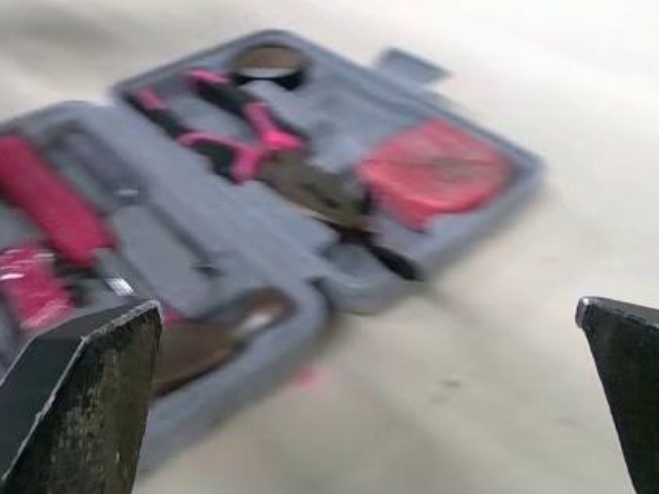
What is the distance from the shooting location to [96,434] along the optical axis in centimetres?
7.1

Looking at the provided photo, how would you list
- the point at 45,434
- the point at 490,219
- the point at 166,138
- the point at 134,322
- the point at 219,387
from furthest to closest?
the point at 166,138
the point at 490,219
the point at 219,387
the point at 134,322
the point at 45,434

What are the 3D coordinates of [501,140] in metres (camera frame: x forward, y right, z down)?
(0.280, 0.078, -0.049)

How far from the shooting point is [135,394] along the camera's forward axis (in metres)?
0.086

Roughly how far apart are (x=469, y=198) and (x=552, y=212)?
4.9 centimetres

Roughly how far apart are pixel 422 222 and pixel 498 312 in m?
0.048

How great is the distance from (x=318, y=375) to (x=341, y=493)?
43 mm

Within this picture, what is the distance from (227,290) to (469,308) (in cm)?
9.2

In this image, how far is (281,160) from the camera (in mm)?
271

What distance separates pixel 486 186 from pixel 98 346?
20.8 centimetres

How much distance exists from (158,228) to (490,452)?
15.2 cm

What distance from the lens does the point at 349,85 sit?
0.327 m

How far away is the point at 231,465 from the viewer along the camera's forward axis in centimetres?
18.2

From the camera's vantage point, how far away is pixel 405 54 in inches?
12.75

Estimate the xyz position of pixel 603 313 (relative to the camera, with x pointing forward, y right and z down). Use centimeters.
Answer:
(9.5, 4.3, 1.0)

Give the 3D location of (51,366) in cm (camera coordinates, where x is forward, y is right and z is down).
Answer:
(6.6, -3.1, 1.3)

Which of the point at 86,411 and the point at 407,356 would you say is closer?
the point at 86,411

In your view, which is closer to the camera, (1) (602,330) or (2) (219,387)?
(1) (602,330)

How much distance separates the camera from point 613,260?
0.251 metres

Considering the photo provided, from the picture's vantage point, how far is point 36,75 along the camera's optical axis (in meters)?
0.362

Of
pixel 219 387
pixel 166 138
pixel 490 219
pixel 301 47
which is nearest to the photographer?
pixel 219 387

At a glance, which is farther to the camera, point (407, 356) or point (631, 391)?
point (407, 356)

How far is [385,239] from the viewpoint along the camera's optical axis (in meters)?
0.246
